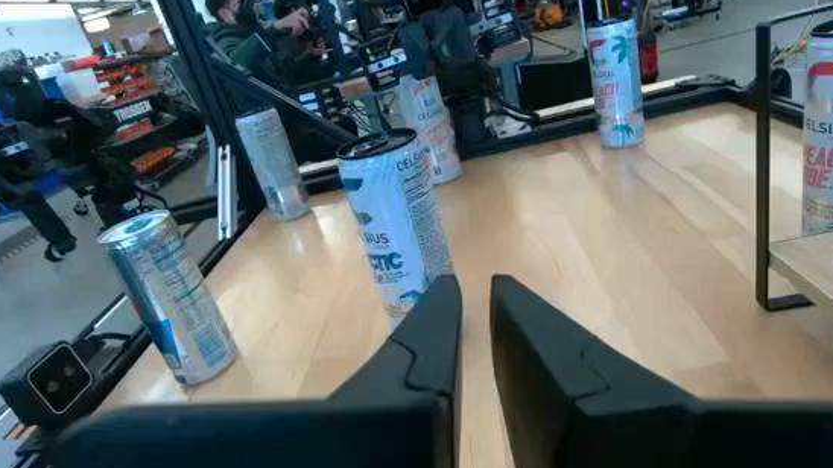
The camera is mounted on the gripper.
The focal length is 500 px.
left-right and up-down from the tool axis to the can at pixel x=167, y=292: 205 mm left and 126 mm down.
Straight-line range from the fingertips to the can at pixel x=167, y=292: 330 mm.
